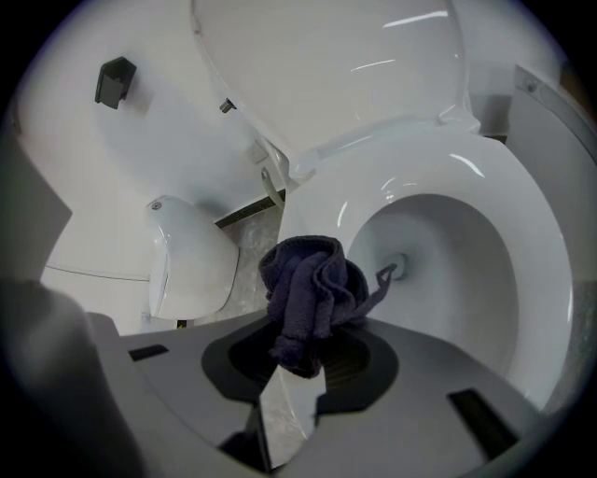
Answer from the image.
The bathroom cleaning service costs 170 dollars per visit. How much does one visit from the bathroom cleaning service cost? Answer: One visit costs 170 dollars.
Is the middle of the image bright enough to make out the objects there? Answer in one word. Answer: Yes
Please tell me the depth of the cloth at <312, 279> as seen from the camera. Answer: 3.5 inches.
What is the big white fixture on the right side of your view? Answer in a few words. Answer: A toilet with its lid up
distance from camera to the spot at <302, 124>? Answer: 7.3 inches.
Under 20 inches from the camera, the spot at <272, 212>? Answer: No.
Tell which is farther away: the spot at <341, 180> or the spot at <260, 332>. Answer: The spot at <341, 180>.
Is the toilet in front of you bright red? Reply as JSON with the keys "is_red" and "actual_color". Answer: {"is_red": false, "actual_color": "white"}
